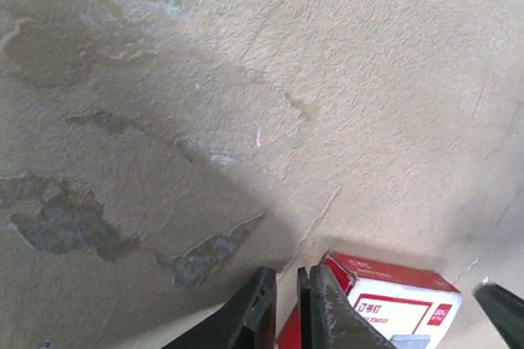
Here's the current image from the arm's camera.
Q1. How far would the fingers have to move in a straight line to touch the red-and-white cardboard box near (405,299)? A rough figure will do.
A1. 5 centimetres.

